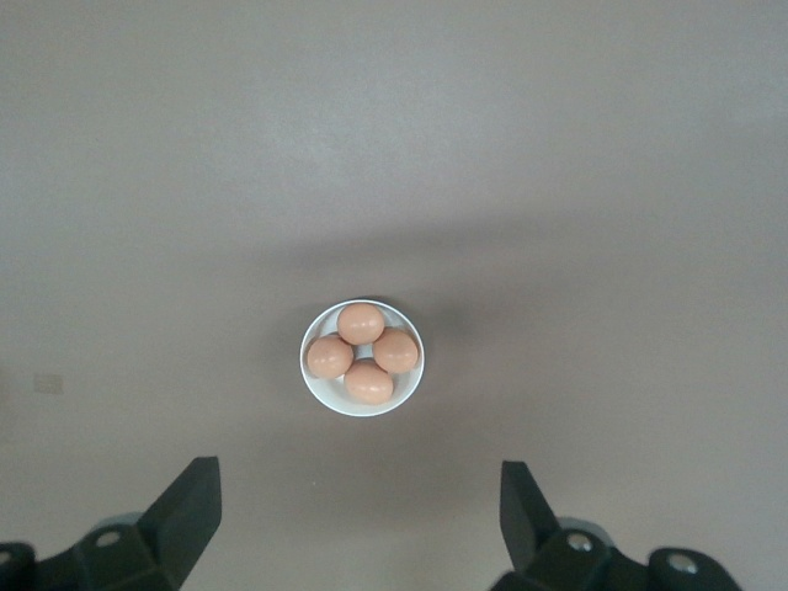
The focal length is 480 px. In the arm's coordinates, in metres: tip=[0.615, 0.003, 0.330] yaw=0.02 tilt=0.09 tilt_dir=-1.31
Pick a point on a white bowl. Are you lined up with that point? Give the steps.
White bowl: pixel (329, 390)
Spot straight below the gripper: (376, 290)
Error right in the image ≈ -0.048 m
Error up in the image ≈ -0.096 m
Image right, in the arm's axes = (cos(yaw), sin(yaw)) = (cos(0.02), sin(0.02)) = (1.000, 0.020)
Image up, in the arm's axes = (-sin(yaw), cos(yaw)) = (-0.020, 1.000)
Move = error right × image right + error up × image up = -0.048 × (1.000, 0.020) + (-0.096) × (-0.020, 1.000) = (-0.046, -0.097) m
New position = tip + move = (0.615, 0.003) + (-0.046, -0.097) = (0.569, -0.094) m
Length of the move = √((-0.046)² + (-0.097)²) = 0.107 m
Lined up (within 0.02 m)? 0.107 ≥ 0.02, so no
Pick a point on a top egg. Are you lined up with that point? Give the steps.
Top egg: pixel (360, 323)
Spot straight below the gripper: (376, 290)
Error right in the image ≈ -0.014 m
Error up in the image ≈ -0.025 m
Image right, in the arm's axes = (cos(yaw), sin(yaw)) = (cos(0.02), sin(0.02)) = (1.000, 0.020)
Image up, in the arm's axes = (-sin(yaw), cos(yaw)) = (-0.020, 1.000)
Move = error right × image right + error up × image up = -0.014 × (1.000, 0.020) + (-0.025) × (-0.020, 1.000) = (-0.013, -0.025) m
New position = tip + move = (0.615, 0.003) + (-0.013, -0.025) = (0.602, -0.022) m
Length of the move = √((-0.013)² + (-0.025)²) = 0.028 m
Lined up (within 0.02 m)? 0.028 ≥ 0.02, so no
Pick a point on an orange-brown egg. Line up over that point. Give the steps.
Orange-brown egg: pixel (367, 382)
Spot straight below the gripper: (376, 290)
Error right in the image ≈ -0.009 m
Error up in the image ≈ -0.081 m
Image right, in the arm's axes = (cos(yaw), sin(yaw)) = (cos(0.02), sin(0.02)) = (1.000, 0.020)
Image up, in the arm's axes = (-sin(yaw), cos(yaw)) = (-0.020, 1.000)
Move = error right × image right + error up × image up = -0.009 × (1.000, 0.020) + (-0.081) × (-0.020, 1.000) = (-0.007, -0.081) m
New position = tip + move = (0.615, 0.003) + (-0.007, -0.081) = (0.608, -0.078) m
Length of the move = √((-0.007)² + (-0.081)²) = 0.081 m
Lined up before the move (within 0.02 m)? 0.081 ≥ 0.02, so no
